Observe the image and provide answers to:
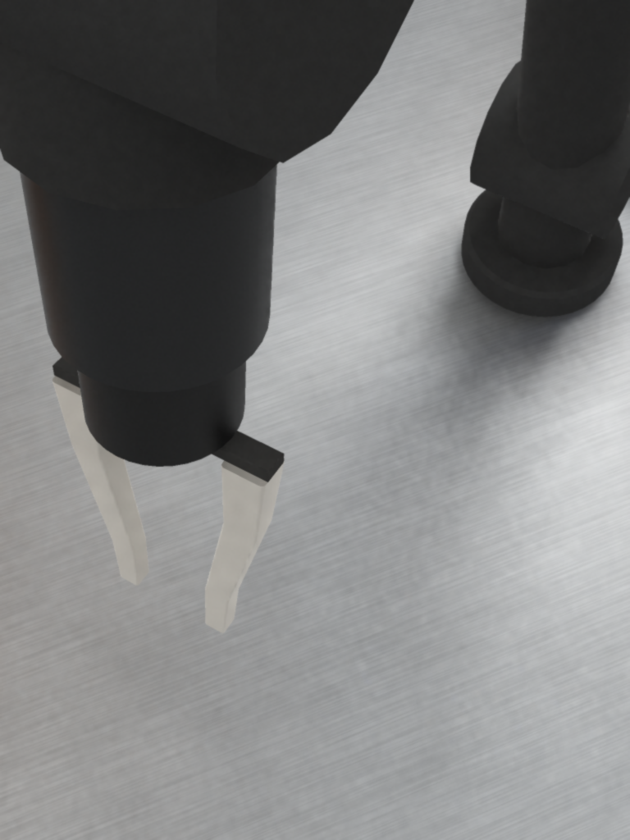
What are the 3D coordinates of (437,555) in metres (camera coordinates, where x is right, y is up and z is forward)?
(0.095, -0.105, 0.810)

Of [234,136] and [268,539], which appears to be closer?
[234,136]

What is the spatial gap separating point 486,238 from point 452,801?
46.1 centimetres

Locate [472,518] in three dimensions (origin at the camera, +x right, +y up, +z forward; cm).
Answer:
(12.3, -7.7, 82.4)

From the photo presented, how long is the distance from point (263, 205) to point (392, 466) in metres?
0.577

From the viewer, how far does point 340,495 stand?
83.7 centimetres

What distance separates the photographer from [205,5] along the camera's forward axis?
0.595 ft

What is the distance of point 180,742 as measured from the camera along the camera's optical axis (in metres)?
0.750

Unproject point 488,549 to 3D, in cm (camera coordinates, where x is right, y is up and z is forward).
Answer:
(13.4, -10.0, 81.2)

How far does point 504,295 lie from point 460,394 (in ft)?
0.314

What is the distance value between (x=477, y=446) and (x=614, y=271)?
0.695 ft

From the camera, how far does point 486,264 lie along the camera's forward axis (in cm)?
89.5

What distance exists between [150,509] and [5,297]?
9.94 inches

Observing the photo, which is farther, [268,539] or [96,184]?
[268,539]

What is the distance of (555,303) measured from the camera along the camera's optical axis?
88.9 cm

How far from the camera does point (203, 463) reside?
0.853 metres

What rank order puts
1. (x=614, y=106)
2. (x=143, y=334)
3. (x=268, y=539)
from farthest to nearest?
1. (x=268, y=539)
2. (x=614, y=106)
3. (x=143, y=334)

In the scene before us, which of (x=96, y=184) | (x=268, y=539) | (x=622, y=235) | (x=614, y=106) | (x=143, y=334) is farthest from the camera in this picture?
(x=622, y=235)

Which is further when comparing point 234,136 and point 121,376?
point 121,376

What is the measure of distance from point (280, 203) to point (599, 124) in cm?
34.0

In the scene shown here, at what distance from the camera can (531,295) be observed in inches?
34.76

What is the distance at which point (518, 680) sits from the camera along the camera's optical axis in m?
0.764

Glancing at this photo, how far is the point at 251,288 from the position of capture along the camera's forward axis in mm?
300
